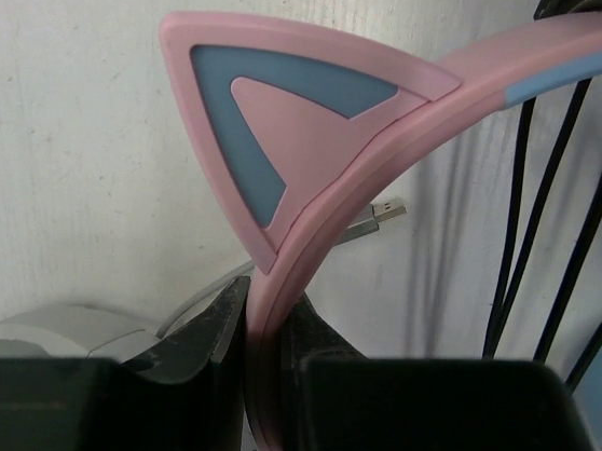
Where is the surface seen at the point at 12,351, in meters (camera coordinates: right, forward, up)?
(-0.131, 0.183, -0.057)

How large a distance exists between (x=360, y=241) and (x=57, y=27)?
163 millimetres

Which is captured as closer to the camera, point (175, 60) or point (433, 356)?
point (175, 60)

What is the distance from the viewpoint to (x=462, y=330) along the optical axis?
0.19 m

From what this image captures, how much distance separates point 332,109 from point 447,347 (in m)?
0.14

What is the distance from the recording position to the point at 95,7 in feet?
0.59

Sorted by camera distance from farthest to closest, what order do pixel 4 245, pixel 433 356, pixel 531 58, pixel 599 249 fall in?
pixel 4 245 > pixel 433 356 > pixel 599 249 > pixel 531 58

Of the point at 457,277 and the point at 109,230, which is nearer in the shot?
the point at 457,277

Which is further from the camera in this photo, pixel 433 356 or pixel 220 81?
pixel 433 356

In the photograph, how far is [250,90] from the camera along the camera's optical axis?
0.266 ft

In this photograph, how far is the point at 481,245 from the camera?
17.6 cm

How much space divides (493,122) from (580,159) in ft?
0.11

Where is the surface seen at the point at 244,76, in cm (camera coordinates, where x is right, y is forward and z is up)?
(-1.1, 8.0, 2.8)

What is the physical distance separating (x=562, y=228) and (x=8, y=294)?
0.895ft

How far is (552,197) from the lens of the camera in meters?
0.17

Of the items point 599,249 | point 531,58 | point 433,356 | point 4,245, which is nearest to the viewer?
point 531,58

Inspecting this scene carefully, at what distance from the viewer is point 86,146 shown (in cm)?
19.5

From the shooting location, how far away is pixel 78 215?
0.672ft

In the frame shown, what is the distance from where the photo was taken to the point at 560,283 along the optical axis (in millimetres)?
175

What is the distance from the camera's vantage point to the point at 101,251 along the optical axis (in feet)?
0.68

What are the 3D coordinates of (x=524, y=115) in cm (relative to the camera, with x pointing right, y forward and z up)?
(8.4, 16.2, 4.1)

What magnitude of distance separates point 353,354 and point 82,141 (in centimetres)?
17.1

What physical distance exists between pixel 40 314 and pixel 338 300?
13.5 centimetres
